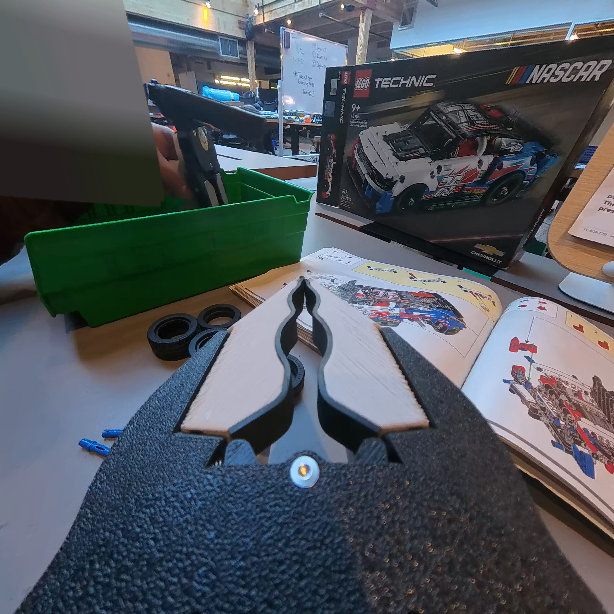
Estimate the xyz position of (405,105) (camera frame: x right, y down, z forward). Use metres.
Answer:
(0.169, -0.345, 0.440)

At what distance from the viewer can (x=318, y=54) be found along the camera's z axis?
262.9 cm

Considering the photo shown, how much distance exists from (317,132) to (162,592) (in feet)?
16.605

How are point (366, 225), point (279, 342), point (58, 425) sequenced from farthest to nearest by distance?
point (366, 225) > point (58, 425) > point (279, 342)

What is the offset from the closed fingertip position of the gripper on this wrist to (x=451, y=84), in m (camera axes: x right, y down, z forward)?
(0.214, -0.315, 0.228)

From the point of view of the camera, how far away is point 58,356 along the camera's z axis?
0.230 m

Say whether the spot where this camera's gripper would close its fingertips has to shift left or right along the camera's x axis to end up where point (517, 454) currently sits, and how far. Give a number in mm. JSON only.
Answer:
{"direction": "right", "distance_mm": 128}

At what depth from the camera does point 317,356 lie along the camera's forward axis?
0.244 metres

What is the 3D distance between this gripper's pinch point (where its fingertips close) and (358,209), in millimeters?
499

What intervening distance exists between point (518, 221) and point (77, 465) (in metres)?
0.543

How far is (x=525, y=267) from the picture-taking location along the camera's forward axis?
1.368ft

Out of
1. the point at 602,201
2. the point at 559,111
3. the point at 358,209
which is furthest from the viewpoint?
the point at 358,209

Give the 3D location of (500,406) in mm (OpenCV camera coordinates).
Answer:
(126, 65, 168)

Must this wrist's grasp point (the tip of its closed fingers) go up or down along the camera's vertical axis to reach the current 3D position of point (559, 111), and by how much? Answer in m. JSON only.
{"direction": "up", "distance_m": 0.219}

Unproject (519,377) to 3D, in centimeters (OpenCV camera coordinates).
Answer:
(15.3, 5.1, 18.6)

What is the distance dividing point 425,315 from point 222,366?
0.216 metres

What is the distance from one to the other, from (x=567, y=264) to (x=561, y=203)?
8.56 inches

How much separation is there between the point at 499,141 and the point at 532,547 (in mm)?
476

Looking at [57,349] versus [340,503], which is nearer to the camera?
[340,503]

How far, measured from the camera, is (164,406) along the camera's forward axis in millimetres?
68

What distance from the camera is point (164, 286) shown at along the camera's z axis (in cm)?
28.3

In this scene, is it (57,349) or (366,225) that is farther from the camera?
(366,225)

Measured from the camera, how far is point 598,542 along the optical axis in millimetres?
142

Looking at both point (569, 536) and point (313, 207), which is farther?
point (313, 207)

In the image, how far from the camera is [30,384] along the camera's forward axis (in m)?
0.206

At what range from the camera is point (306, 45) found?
8.221 ft

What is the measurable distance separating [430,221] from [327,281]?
0.278 m
